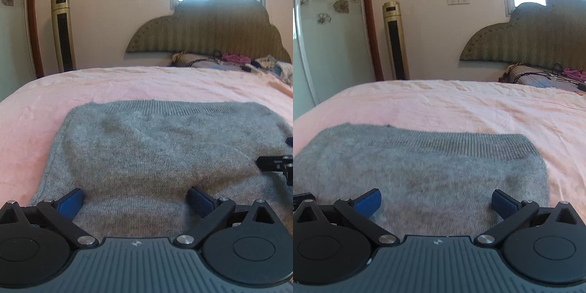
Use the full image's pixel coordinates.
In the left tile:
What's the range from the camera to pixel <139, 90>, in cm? 33.4 cm
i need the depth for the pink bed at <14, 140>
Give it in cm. 19.8 cm
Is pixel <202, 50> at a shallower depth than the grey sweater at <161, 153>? no
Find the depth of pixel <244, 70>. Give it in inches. 37.1 in
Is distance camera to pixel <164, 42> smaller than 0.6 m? no
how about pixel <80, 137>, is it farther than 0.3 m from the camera no
